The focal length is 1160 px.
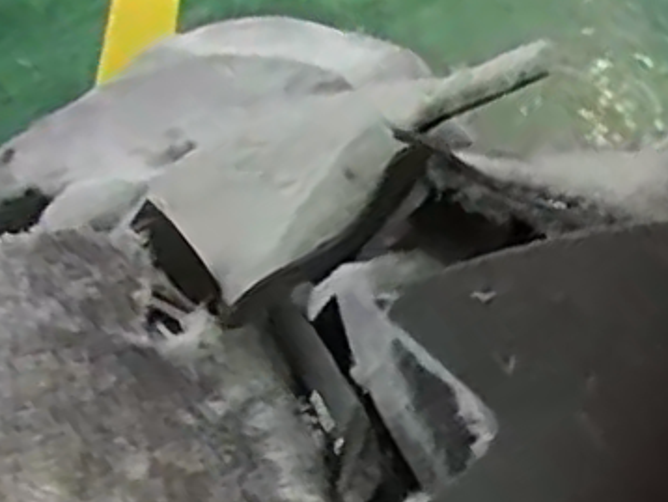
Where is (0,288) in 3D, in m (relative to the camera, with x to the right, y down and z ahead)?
(-0.119, 0.013, 0.408)

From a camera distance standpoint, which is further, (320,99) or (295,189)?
(320,99)

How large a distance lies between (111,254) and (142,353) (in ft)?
0.165

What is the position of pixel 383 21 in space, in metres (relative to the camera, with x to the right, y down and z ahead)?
(0.033, -0.154, 0.786)

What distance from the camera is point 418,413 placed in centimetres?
37.1

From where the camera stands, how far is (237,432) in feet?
1.284

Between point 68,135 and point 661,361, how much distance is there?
16.02 inches

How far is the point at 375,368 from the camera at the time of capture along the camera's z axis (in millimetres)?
379

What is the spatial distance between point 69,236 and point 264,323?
8.5cm

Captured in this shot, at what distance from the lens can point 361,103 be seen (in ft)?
1.909

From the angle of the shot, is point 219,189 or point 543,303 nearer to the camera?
point 543,303

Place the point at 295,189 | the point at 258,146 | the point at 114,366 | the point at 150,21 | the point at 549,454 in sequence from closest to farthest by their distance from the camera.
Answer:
the point at 549,454, the point at 114,366, the point at 295,189, the point at 258,146, the point at 150,21

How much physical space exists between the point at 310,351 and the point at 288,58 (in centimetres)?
33.1

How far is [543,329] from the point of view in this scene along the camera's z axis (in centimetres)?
35.0

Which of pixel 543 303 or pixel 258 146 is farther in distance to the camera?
pixel 258 146

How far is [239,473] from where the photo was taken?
376mm

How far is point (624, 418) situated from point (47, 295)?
0.206m

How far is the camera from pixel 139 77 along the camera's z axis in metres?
0.704

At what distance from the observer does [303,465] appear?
374 mm

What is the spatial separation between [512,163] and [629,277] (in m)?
0.087

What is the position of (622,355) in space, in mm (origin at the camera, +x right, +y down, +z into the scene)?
(83, 30, 339)

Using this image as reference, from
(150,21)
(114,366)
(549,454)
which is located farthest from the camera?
(150,21)

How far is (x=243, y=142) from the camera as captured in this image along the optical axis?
58.6cm
